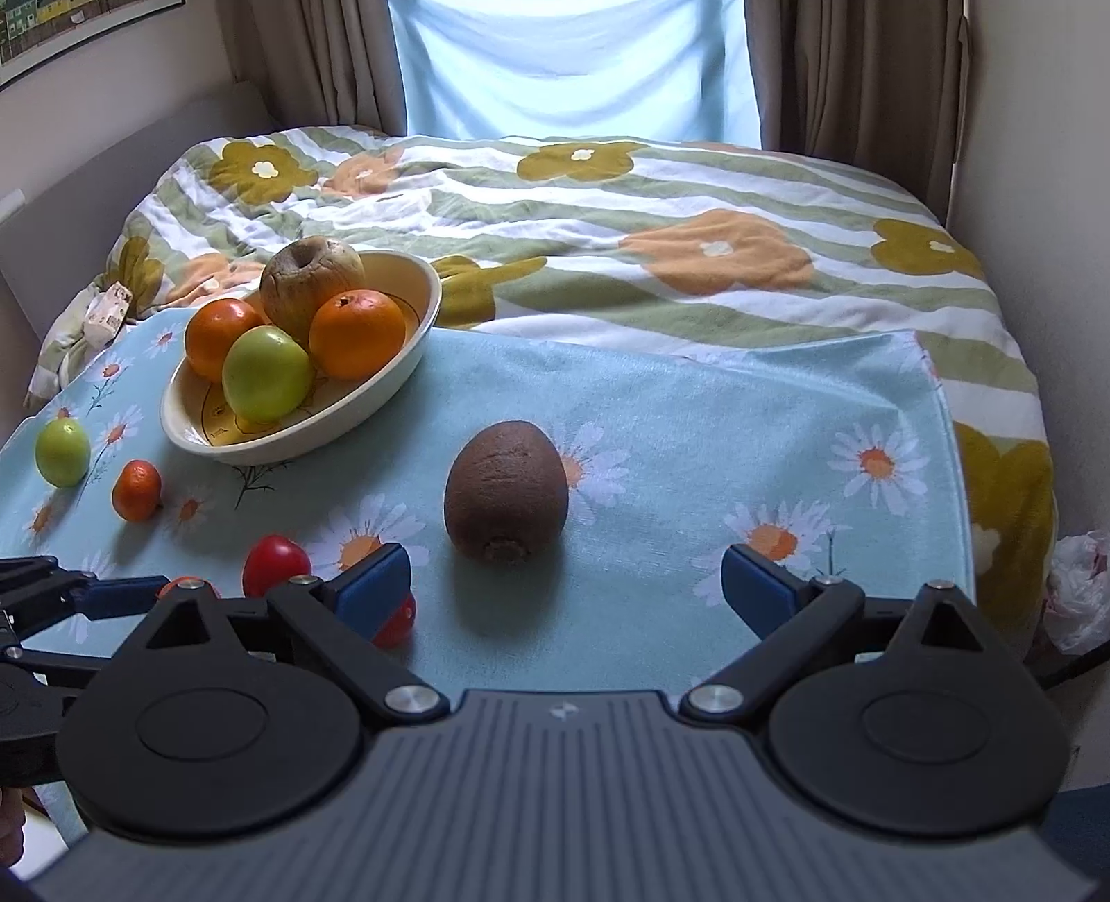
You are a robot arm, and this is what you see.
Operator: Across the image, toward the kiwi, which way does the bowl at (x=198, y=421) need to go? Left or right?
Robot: right
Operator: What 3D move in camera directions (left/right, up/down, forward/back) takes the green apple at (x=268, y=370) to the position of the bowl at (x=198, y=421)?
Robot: 3.0 inches left, then 1.0 inches down, then 1.2 inches forward
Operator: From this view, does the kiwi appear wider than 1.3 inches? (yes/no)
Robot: yes
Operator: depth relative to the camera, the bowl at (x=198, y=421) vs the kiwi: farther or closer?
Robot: farther
